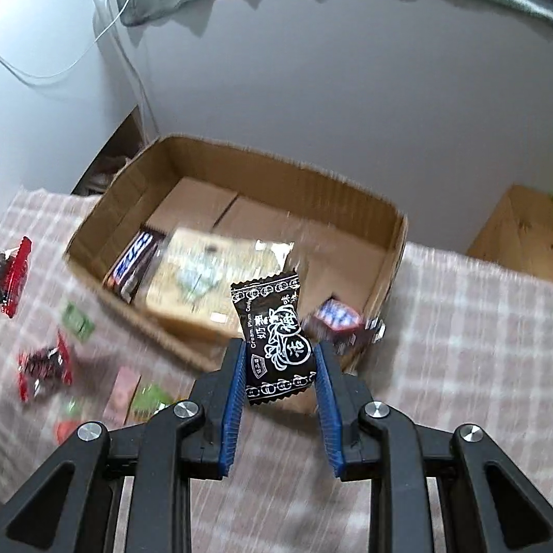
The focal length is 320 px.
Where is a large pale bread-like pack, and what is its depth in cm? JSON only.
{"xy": [203, 273], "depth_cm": 24.6}
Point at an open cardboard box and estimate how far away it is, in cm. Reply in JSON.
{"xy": [275, 169], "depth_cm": 27.3}
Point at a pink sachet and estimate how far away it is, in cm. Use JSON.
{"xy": [123, 392], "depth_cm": 24.1}
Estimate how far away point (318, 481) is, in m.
0.20
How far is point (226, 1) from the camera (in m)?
0.43
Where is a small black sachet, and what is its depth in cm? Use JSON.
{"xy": [275, 342], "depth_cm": 11.4}
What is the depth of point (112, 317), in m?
0.28
